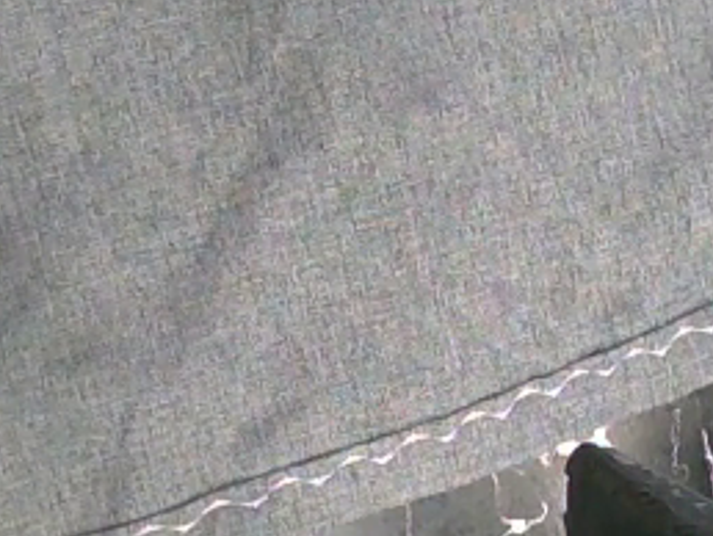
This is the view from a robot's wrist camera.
i need the depth for the spot at 172,9
In meters, please.

That's 0.331 metres.

Estimate the camera's range to the spot at 147,84. In meters, please.

Approximately 0.328 metres.

how far the spot at 241,15 from the spot at 681,12
In meters, please.

About 0.161 metres.

Who's farther from the camera here, the spot at 681,12 or the spot at 241,15?

Looks like the spot at 681,12.

